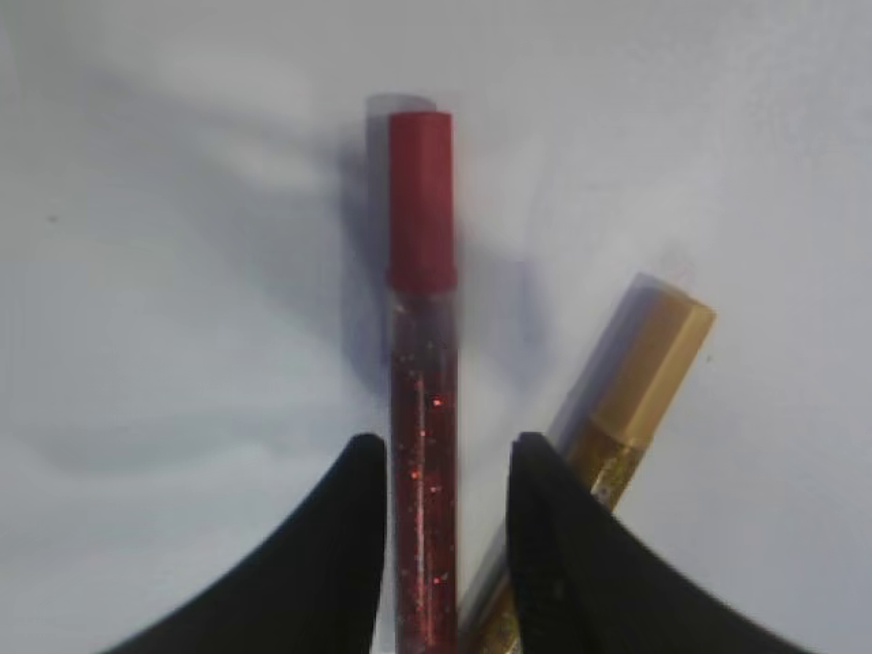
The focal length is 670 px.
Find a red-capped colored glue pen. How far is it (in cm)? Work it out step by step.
Location: (423, 275)
Opposite edges: (391, 383), (456, 382)
Apparent span = sqrt((456 - 391)^2 + (383 - 382)^2) = 65 px
Physical span: about 1.3 cm
Distance from the camera = focal length * physical span / apparent span = 670 * 1.3 / 65 = 13.4 cm
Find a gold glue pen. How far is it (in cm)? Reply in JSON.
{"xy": [613, 439], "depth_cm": 14.1}
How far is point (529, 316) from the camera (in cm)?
14.1
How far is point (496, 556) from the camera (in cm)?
15.8
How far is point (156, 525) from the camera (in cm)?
14.7
